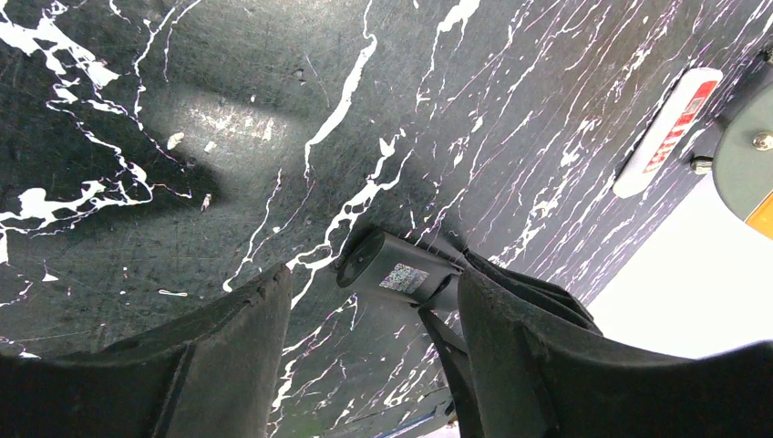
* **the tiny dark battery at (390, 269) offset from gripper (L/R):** 0.9 centimetres to the right
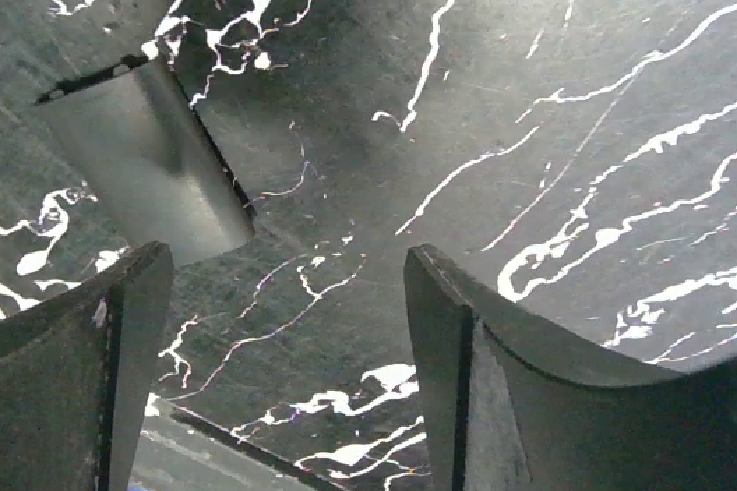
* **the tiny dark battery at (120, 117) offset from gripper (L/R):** 4.3 centimetres to the left
